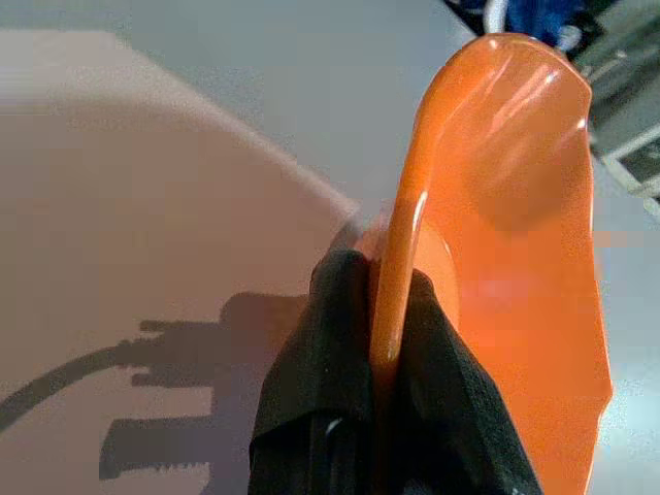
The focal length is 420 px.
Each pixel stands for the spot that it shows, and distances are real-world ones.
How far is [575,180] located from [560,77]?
0.06 meters

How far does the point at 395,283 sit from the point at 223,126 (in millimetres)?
146

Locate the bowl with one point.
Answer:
(515, 269)

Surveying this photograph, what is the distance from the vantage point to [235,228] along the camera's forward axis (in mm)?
162

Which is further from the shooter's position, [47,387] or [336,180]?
[336,180]

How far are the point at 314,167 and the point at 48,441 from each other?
15.0 cm

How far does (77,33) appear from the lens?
16.3 centimetres

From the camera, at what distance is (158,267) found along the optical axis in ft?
0.45

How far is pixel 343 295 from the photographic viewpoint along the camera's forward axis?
7.2 cm

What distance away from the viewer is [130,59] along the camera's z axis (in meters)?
0.17

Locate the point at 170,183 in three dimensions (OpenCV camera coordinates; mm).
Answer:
(-61, -24, 156)

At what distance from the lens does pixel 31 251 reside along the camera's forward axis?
118mm

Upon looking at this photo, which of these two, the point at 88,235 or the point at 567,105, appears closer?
the point at 88,235

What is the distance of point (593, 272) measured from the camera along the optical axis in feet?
0.64

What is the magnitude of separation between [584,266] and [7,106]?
0.775 feet

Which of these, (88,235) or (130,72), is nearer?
(88,235)

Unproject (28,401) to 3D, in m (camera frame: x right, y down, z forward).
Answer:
(-0.075, 0.037, 0.101)

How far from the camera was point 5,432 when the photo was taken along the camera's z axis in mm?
96
